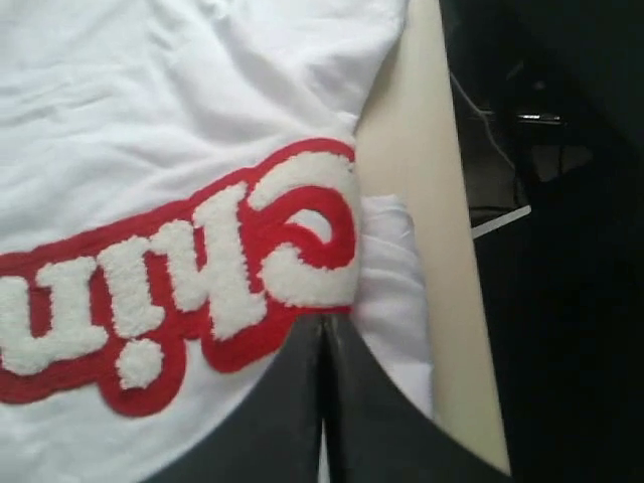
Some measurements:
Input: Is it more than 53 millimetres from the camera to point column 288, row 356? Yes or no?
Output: yes
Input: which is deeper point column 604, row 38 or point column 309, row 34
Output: Point column 604, row 38 is the more distant one.
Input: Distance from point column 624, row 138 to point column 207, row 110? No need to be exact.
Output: My estimate is 293 millimetres.
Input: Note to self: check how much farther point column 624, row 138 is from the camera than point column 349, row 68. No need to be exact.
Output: Point column 624, row 138 is 83 millimetres farther back.
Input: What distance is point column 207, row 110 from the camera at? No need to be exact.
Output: It's about 263 millimetres away.
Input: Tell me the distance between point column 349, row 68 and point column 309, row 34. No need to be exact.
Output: Approximately 37 millimetres.
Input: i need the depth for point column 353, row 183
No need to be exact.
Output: 221 millimetres.
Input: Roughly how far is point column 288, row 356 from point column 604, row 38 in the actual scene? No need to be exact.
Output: 344 millimetres or so.
